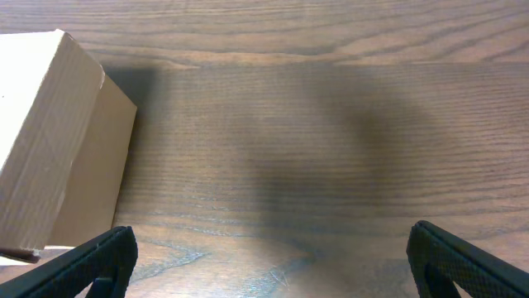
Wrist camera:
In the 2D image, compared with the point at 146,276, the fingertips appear higher.
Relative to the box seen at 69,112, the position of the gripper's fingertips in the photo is lower.
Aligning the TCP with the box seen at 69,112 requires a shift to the left.
